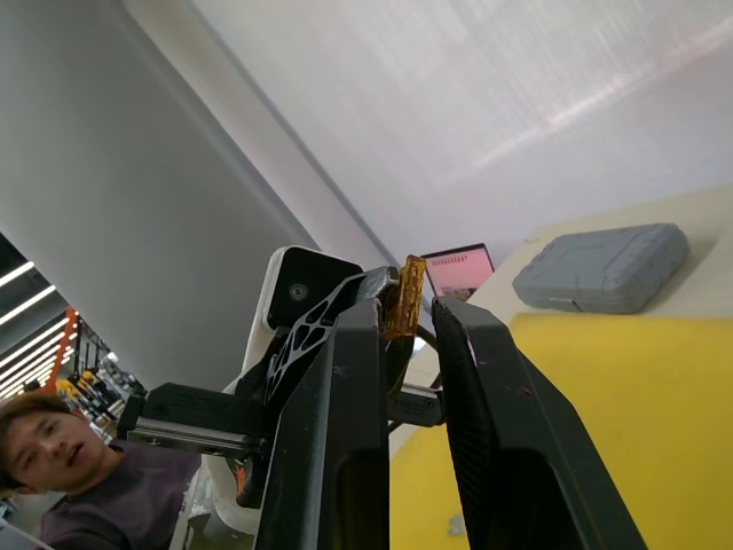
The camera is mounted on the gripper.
Along the optical axis, the point at [483, 296] is offset behind the point at [196, 430] by 68 cm.
From the camera's viewpoint, the farther of the point at [207, 440] and the amber fuse at [404, 295] is the point at [207, 440].
Of the point at [553, 256] and the point at [625, 314], the one with the larger depth is the point at [553, 256].
The camera sees the point at [386, 312] at a depth of 11 cm.
In the real scene, the point at [386, 312] and the point at [483, 296] are separated by 73 cm, point to point.
The camera sees the point at [259, 456] at a depth of 14 cm.
